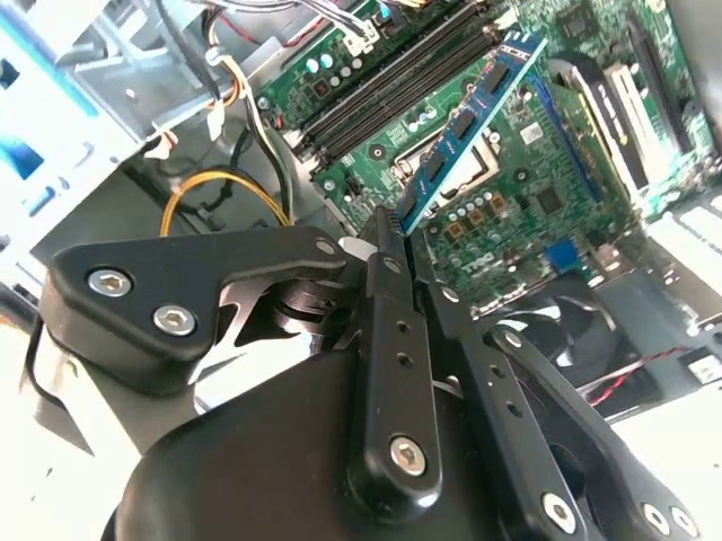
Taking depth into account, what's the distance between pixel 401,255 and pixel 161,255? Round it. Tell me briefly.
Around 7 centimetres, point to point.

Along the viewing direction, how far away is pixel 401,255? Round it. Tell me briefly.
Maybe 14 centimetres.

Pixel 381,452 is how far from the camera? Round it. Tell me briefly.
Its depth is about 6 centimetres.

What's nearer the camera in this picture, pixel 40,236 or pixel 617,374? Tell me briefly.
Pixel 40,236, it seems.

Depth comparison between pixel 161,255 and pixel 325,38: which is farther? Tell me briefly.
I'd go with pixel 325,38.

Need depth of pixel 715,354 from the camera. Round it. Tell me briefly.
It's roughly 23 centimetres from the lens.

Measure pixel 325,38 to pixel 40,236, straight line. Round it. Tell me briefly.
About 20 centimetres, straight-line.

